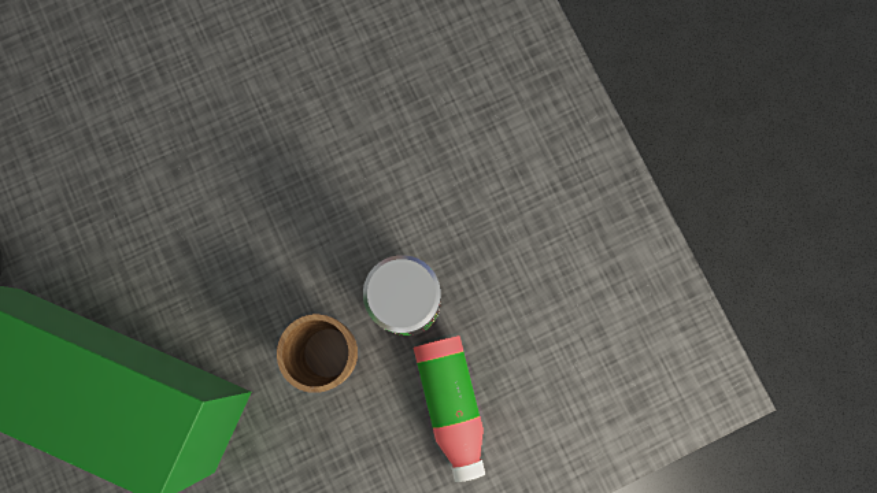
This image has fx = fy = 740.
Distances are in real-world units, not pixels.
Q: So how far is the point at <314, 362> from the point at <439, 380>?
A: Roughly 0.13 metres.
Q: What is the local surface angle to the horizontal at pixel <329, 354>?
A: Roughly 0°.
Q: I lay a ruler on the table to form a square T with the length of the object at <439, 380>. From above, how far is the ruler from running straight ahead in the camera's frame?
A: Roughly 76°.
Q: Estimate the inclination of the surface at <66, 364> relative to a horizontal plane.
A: Roughly 0°.
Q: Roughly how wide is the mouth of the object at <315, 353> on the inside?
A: Roughly 0.06 metres.
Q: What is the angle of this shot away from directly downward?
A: Roughly 8°.
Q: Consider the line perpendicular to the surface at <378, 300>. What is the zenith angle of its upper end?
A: Roughly 0°.
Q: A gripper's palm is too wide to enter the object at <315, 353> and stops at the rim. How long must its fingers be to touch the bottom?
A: Roughly 0.08 metres.
